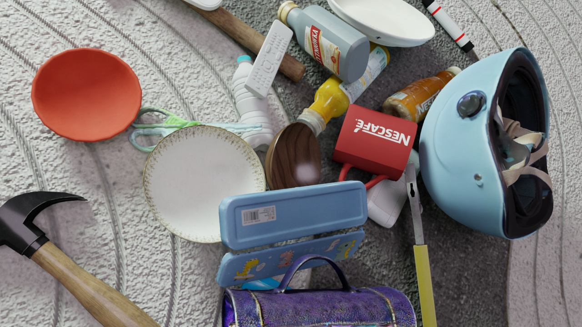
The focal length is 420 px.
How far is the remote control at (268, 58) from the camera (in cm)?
58.0
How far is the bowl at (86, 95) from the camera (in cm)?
51.9
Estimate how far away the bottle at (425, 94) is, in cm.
67.4
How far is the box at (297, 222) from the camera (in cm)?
51.9
